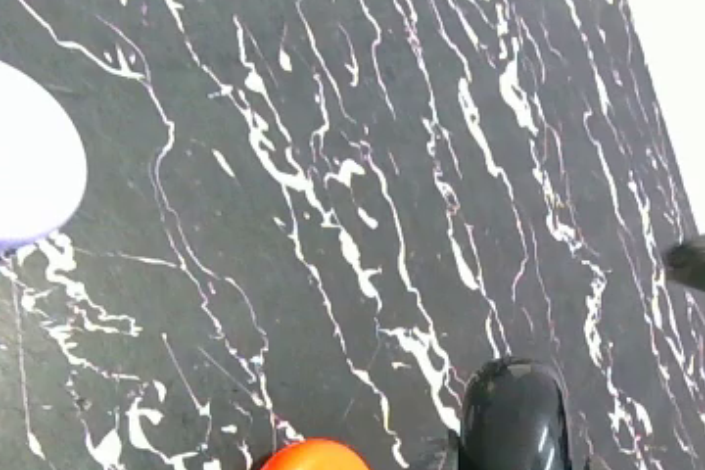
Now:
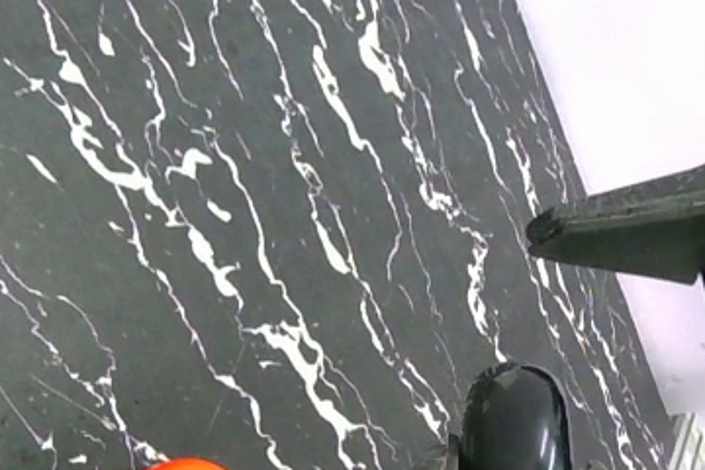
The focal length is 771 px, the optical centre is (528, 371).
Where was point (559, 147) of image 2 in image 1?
[677, 195]
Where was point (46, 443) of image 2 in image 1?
[203, 409]
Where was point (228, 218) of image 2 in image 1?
[374, 225]
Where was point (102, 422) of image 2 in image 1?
[252, 397]
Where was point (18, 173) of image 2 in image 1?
[204, 165]
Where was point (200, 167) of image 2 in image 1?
[354, 176]
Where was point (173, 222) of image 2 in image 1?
[327, 223]
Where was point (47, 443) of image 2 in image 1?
[205, 410]
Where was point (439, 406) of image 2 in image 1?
hidden
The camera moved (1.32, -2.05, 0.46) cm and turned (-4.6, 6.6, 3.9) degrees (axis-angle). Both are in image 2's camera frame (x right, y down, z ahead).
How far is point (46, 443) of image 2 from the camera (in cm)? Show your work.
Match in image 1: (203, 409)
Lens distortion: too large to triangulate
Depth ≈ 22.8 cm
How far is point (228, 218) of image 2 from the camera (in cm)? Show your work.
Match in image 1: (374, 225)
Lens distortion: small
With the camera's turn undone = (374, 225) rotated by (4.6, -6.6, -3.9) degrees = (263, 169)
Parallax in y = 169 − 218 = -49 px
Pixels from centre = 169 − 371 = -202 px
Depth = (focal length × move down − pixels from centre × move ahead) / parallax = (771 × (-2.05) − (-202) × 0.46) / (-49) = (-1580.55 − (-92.92)) / (-49) = -1487.63 / (-49) = 30.4 cm
